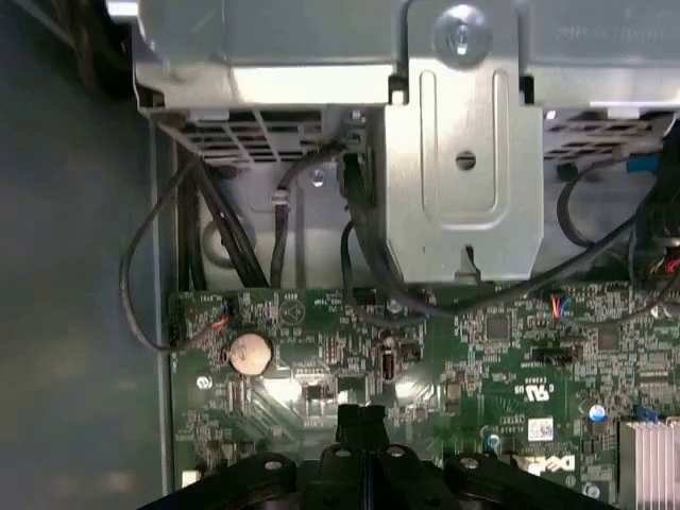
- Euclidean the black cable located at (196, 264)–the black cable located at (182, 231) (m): 0.018
